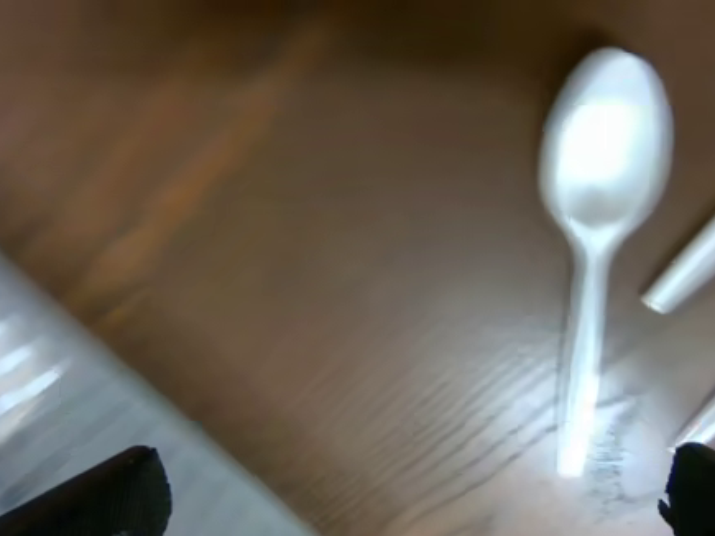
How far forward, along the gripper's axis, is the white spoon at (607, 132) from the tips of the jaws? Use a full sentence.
The remaining forward travel before the fingers are even with the white spoon at (607, 132) is 11.4 centimetres.
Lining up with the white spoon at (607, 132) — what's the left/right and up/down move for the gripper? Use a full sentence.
Before approaching the white spoon at (607, 132), the arm must first move 6.6 centimetres right and 4.6 centimetres up.
